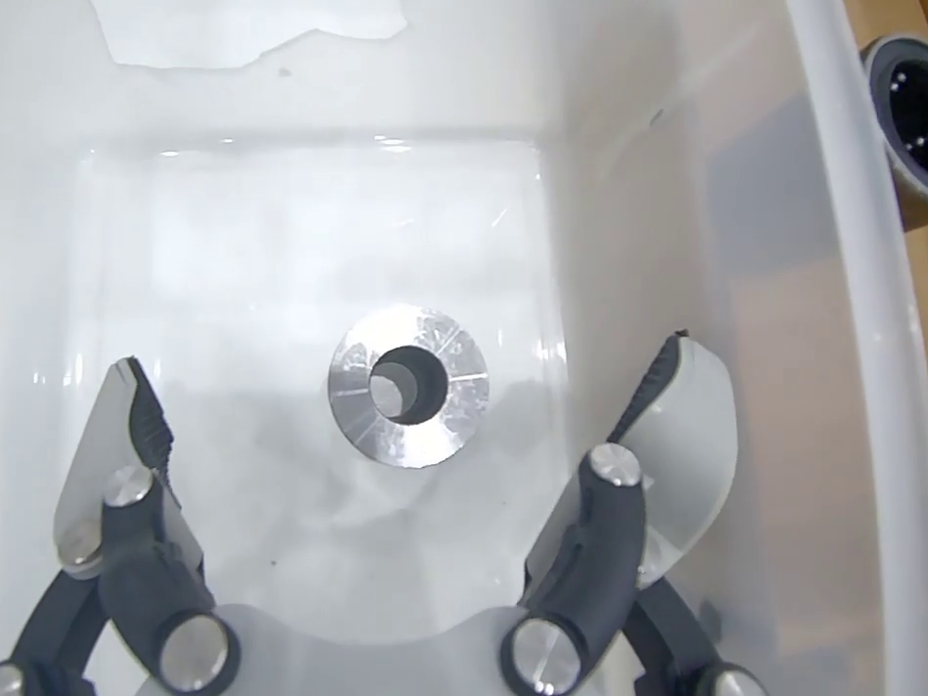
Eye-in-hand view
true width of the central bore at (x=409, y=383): 0.7 inches
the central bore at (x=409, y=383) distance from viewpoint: 4.5 inches
